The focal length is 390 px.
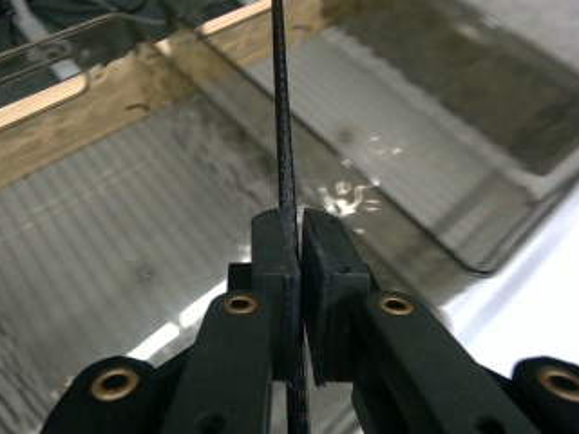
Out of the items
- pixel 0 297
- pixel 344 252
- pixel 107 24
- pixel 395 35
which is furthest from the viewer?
pixel 395 35

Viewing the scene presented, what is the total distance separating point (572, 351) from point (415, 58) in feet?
0.773

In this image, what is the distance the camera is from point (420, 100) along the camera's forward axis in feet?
1.111

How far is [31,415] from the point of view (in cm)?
16.2

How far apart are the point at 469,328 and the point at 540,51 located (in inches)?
7.48

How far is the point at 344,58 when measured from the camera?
0.360 metres

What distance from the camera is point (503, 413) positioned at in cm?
5.0

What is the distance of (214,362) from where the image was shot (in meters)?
0.057

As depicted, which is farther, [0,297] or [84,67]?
[84,67]

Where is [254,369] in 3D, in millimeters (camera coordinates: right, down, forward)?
(-5, 22, 56)

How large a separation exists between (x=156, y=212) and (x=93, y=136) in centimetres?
8.3

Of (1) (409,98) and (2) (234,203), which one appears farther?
(1) (409,98)

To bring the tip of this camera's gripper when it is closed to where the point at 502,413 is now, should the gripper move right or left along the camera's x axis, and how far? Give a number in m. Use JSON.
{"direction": "right", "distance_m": 0.026}

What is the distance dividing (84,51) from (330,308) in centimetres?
25.0

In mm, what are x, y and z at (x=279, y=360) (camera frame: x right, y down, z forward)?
(-2, 29, 78)

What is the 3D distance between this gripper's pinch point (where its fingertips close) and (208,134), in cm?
14.9

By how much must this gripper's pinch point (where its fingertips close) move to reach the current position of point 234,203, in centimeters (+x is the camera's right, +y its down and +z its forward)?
(-3.9, -1.7, 15.3)

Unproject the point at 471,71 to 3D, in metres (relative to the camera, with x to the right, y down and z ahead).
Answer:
(0.133, -0.107, 0.299)

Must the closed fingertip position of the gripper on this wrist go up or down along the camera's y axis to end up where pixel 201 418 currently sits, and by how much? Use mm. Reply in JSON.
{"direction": "down", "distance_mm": 17}

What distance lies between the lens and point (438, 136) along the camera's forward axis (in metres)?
0.324

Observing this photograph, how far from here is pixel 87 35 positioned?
23.7cm

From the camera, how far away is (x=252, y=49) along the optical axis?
343 millimetres

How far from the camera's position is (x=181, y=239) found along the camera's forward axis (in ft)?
0.817

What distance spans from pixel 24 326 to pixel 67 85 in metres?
0.156

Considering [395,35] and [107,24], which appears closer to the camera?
[107,24]

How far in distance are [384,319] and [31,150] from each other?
0.283 m

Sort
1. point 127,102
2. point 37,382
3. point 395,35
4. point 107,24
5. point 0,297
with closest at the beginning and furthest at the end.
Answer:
point 37,382 → point 0,297 → point 107,24 → point 127,102 → point 395,35
